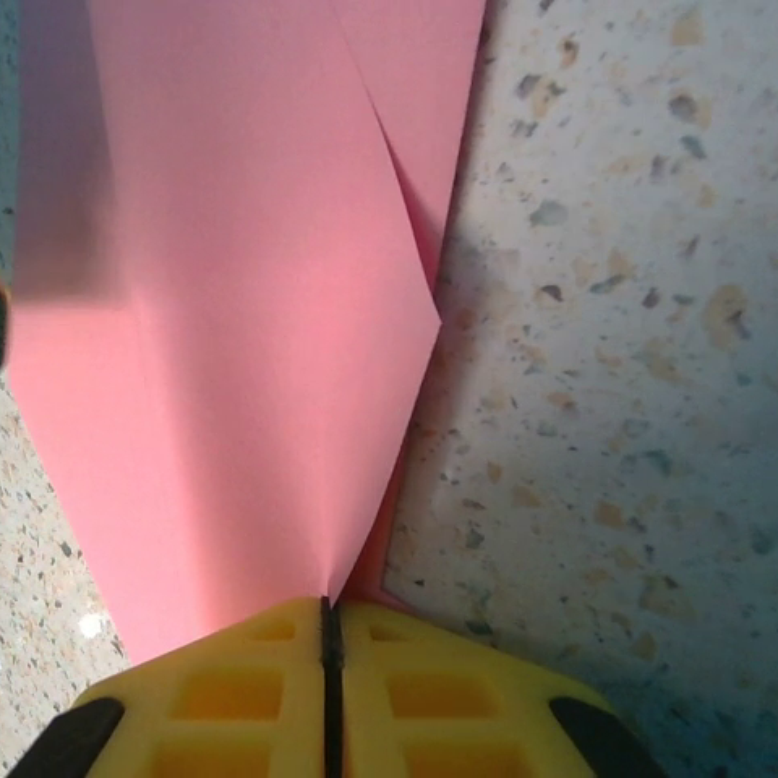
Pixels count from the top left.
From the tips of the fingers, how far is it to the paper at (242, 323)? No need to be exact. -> 2 in
